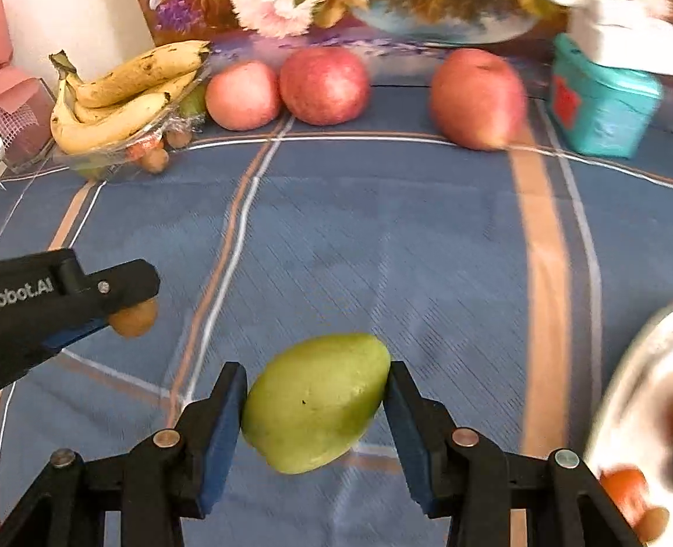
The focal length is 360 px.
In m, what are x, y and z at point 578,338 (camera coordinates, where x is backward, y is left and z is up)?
(-0.168, -0.139, -0.036)

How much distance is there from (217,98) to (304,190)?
13.0cm

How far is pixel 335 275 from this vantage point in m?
0.217

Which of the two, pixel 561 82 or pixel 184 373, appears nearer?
pixel 184 373

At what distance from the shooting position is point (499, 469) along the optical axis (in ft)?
0.207

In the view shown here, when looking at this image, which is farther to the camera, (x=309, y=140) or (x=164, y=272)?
(x=309, y=140)

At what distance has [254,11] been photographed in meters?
0.271

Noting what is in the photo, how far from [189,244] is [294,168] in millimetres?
99

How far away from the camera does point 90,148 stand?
27.4 cm

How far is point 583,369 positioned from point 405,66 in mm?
292

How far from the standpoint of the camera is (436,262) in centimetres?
20.8

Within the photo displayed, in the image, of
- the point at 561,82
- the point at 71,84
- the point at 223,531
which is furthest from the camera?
the point at 71,84

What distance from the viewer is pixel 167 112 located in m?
0.266

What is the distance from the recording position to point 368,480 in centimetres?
15.8

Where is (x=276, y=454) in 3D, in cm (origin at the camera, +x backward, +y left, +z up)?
(-9.5, 1.7, -5.4)

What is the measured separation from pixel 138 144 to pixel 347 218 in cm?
20.9

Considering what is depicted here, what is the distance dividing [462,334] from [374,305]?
5.3cm

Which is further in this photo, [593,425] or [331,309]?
[331,309]

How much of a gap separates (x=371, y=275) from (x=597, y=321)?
14.4 centimetres

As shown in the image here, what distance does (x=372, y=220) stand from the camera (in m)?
0.230

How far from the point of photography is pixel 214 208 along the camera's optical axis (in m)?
0.264

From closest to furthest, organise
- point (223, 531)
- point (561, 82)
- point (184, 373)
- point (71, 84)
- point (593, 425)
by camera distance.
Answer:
point (593, 425) < point (223, 531) < point (184, 373) < point (561, 82) < point (71, 84)

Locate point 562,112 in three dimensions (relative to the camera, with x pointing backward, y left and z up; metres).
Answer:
(-0.239, -0.196, 0.137)
